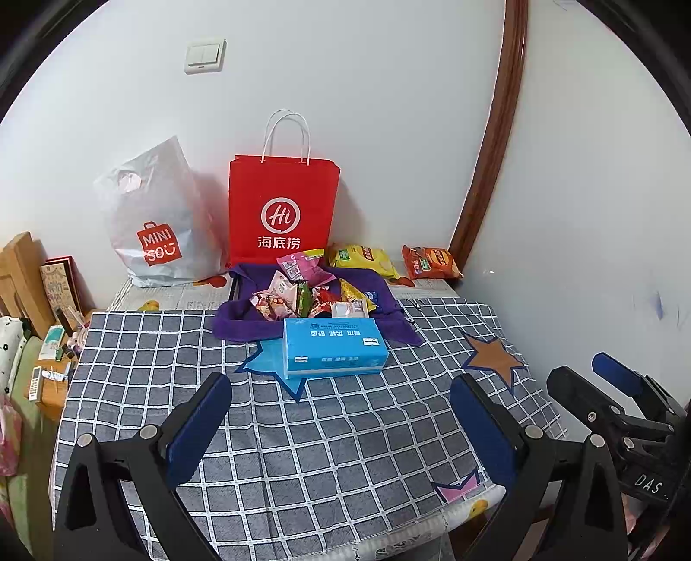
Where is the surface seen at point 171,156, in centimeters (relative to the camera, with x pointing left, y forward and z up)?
(30.9, 36.0, 26.3)

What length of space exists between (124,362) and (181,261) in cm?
24.9

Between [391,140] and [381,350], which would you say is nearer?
[381,350]

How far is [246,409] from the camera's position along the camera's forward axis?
330mm

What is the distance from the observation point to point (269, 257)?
59.2cm

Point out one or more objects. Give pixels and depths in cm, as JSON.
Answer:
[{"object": "purple cloth", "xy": [242, 323], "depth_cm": 41.9}, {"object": "orange chip bag", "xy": [430, 261], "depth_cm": 75.7}, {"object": "blue tissue box", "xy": [334, 347], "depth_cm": 38.7}, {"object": "grey checked tablecloth", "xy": [302, 432], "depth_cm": 31.7}, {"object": "white plastic bag", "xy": [155, 224], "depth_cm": 42.1}, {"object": "yellow chip bag", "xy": [365, 260], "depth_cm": 68.4}]

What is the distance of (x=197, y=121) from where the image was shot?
430 mm

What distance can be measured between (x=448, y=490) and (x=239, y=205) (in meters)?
0.623

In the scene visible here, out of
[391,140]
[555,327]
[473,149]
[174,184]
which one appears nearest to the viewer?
[174,184]

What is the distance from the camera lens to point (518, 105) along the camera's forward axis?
0.483 metres

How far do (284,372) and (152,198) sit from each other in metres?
0.401

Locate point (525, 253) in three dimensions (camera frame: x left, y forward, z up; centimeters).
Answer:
(-49.7, 58.1, 12.4)

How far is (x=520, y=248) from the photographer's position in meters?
0.594

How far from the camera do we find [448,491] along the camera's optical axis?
0.268 metres

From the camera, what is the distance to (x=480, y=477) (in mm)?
283

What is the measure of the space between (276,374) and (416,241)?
60.9cm

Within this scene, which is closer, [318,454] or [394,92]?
[318,454]

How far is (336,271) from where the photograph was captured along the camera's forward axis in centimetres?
63.2
